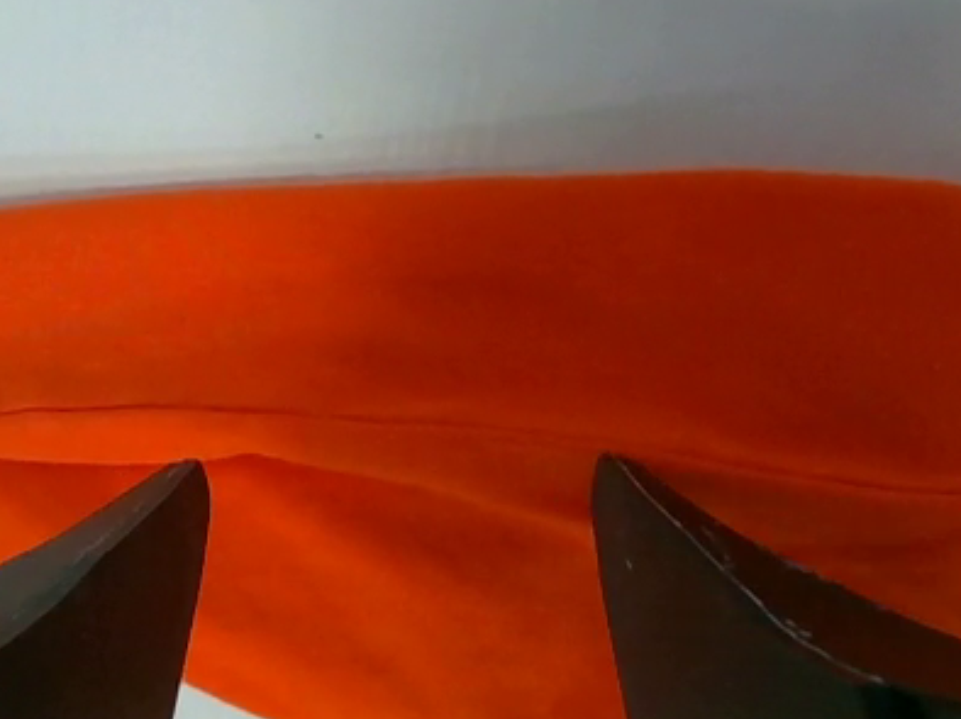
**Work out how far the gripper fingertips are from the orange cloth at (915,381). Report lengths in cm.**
8 cm

